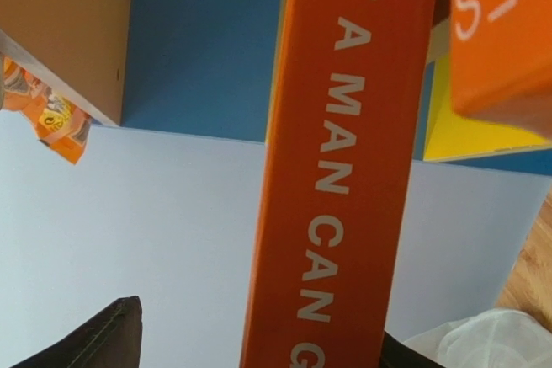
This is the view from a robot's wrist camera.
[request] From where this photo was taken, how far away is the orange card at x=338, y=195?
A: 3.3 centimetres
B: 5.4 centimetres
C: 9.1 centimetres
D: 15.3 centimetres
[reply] C
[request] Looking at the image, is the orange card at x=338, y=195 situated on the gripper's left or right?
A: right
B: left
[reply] A
